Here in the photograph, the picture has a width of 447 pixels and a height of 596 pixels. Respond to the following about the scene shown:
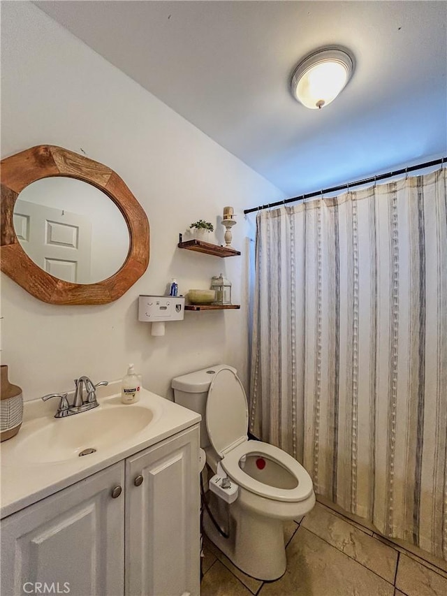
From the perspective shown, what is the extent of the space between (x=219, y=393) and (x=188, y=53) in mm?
1690

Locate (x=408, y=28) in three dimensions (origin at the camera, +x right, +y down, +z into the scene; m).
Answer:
(0.76, -1.10, 0.96)

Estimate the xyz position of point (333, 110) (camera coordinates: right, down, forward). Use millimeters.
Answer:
(625, -1067, 1339)

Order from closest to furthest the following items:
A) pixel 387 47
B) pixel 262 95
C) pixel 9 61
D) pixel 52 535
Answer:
pixel 52 535, pixel 9 61, pixel 387 47, pixel 262 95

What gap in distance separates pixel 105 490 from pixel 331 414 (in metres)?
1.30

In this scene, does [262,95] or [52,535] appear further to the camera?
[262,95]

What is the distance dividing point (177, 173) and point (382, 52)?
3.59 feet

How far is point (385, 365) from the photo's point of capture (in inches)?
51.4

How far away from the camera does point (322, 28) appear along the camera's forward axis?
955mm

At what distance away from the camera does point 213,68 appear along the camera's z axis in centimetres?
113

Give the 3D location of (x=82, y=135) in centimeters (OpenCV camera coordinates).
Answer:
(-61, -70, 102)

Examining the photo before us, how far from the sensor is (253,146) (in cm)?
167

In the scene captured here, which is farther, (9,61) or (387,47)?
(387,47)

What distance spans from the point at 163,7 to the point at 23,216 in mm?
961

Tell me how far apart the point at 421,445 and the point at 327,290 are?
932 mm

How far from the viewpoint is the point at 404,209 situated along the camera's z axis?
1265mm

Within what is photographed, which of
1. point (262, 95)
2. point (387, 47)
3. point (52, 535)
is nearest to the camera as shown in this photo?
point (52, 535)

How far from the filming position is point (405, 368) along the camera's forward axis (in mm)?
1251

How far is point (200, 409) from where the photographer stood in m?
1.28

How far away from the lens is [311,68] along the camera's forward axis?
1079mm

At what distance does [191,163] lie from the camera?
1.47 metres

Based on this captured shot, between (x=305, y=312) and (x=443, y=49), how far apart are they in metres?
1.37

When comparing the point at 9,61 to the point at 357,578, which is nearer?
the point at 9,61
